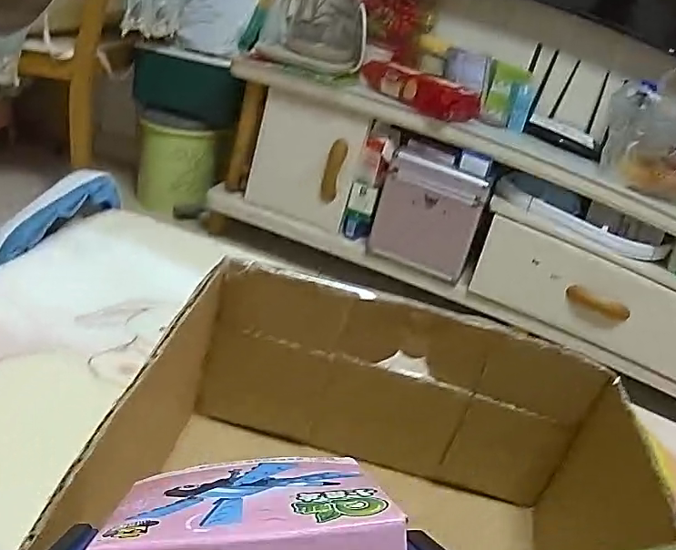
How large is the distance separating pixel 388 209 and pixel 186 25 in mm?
704

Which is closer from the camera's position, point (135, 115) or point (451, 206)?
point (451, 206)

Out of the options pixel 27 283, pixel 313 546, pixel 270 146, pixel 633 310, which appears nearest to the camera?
pixel 313 546

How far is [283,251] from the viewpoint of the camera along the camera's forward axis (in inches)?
60.12

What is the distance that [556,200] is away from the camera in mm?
1304

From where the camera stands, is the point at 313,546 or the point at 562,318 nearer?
the point at 313,546

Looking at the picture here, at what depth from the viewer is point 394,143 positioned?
1328mm

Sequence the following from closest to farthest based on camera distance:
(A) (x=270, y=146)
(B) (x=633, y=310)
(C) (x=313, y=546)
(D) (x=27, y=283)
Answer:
(C) (x=313, y=546) → (D) (x=27, y=283) → (B) (x=633, y=310) → (A) (x=270, y=146)

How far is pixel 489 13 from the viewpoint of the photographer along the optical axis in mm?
1444

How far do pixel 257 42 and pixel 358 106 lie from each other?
1.212 ft

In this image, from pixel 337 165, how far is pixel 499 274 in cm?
39.0

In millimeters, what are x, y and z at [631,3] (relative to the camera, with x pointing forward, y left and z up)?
(1283, -635, 597)

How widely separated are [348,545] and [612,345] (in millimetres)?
1277

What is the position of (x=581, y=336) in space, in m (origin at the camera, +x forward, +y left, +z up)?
(1.286, -0.483, -0.107)

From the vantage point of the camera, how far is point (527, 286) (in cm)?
129.5

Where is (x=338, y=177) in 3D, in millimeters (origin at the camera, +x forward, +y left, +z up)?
(1393, -4, 201)

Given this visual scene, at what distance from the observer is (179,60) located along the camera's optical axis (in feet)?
4.881

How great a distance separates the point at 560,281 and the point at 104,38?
110.3 cm

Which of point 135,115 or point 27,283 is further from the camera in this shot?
point 135,115

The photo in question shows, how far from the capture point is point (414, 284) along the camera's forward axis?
1374 millimetres

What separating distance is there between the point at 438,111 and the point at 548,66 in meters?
0.368

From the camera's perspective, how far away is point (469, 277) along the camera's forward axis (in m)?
1.359

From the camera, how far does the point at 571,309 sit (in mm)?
1276
